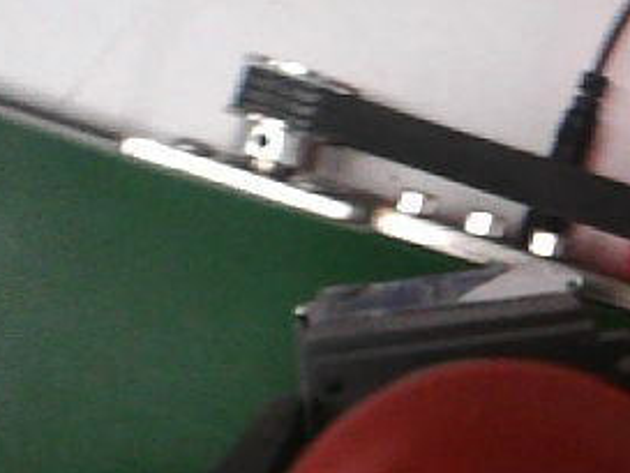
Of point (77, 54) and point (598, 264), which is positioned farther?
point (77, 54)

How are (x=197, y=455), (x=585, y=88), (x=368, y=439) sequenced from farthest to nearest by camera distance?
(x=585, y=88)
(x=197, y=455)
(x=368, y=439)

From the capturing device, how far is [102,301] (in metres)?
0.22

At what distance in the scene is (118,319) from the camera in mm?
220

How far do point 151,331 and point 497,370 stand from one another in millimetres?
140

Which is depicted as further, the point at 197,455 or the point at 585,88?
the point at 585,88

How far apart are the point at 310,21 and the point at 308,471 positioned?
0.21 metres

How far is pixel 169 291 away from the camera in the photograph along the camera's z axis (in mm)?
219

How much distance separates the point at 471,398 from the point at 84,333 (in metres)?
0.15

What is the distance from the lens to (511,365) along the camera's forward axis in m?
0.09

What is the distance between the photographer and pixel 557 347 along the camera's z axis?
0.355ft

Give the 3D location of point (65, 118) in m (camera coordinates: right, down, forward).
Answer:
(-0.060, -0.029, 0.289)

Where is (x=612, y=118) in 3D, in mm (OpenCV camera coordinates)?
(74, -29, 277)

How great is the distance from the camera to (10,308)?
8.71 inches

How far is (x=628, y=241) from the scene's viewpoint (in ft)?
0.73

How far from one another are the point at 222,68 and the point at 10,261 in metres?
0.09

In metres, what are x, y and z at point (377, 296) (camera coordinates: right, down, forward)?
(0.008, 0.007, 0.138)

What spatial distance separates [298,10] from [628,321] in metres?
0.12

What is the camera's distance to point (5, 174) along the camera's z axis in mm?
220

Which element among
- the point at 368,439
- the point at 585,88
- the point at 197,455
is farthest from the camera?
the point at 585,88

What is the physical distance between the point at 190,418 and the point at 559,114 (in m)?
0.12

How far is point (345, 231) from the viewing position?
8.50 inches
